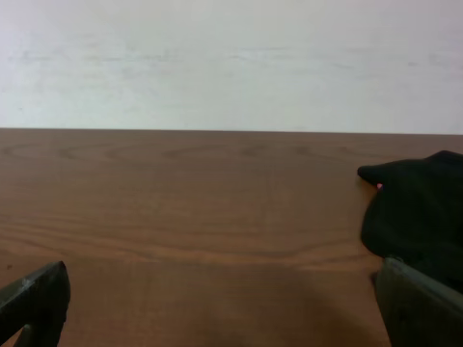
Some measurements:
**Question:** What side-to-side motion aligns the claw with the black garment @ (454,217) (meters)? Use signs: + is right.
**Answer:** 0.26

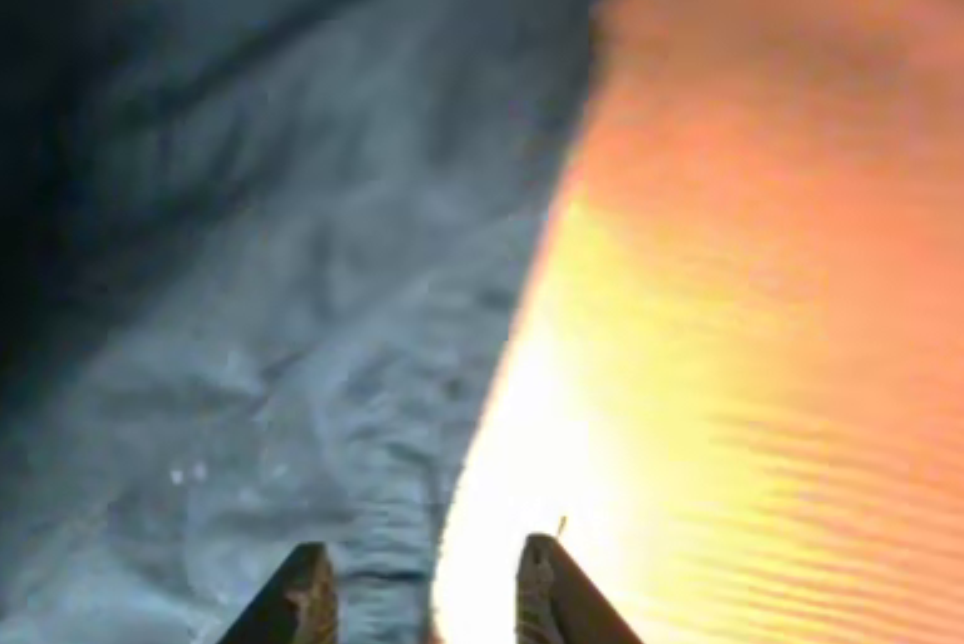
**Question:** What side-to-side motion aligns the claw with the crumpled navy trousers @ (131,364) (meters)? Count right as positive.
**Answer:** -0.07

